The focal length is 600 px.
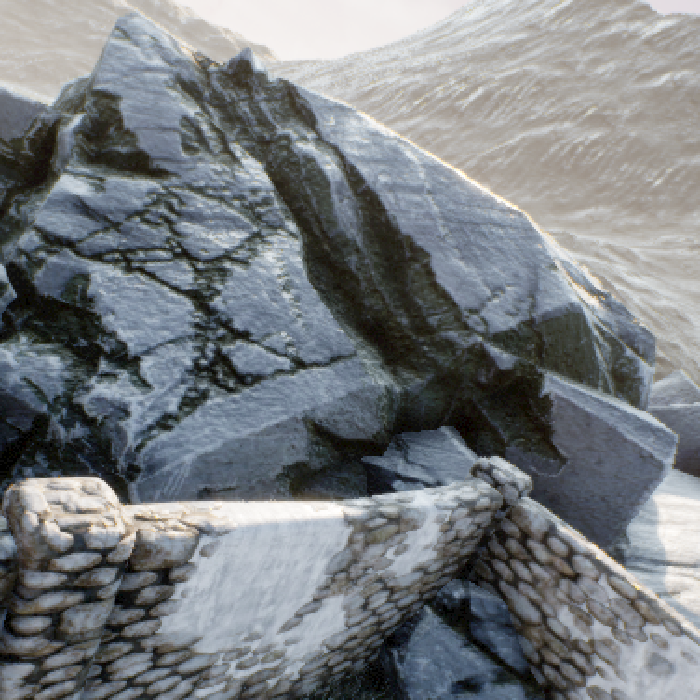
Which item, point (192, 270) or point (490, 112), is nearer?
point (192, 270)

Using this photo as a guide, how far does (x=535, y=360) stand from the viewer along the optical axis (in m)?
11.4

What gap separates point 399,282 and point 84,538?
340 inches

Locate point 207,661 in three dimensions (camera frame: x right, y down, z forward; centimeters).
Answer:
(-136, 298, 534)

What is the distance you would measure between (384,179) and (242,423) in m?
6.80

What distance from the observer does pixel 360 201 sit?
12.2m

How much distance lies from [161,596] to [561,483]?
7.47m

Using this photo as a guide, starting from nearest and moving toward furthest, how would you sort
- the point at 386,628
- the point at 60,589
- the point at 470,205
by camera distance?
the point at 60,589
the point at 386,628
the point at 470,205

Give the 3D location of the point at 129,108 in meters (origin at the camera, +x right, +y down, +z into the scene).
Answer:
(-4.27, -4.57, 11.84)

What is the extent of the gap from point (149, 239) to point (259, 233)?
186 centimetres

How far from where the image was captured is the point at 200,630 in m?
5.04

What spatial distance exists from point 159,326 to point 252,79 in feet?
25.5

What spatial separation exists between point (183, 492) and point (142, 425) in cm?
98

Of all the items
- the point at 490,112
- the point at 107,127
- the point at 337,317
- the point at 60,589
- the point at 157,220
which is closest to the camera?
the point at 60,589

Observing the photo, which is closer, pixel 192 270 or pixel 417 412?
pixel 192 270

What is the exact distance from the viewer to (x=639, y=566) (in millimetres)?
9533

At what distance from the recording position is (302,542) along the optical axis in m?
5.44

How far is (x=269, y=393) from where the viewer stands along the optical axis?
814cm

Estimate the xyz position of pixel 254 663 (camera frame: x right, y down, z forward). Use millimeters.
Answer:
(-1012, 3299, 5899)

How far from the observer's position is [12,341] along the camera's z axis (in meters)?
8.41

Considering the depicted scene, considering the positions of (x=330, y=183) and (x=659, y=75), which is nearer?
(x=330, y=183)

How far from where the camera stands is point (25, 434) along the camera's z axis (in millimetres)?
7716

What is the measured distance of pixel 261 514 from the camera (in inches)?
201
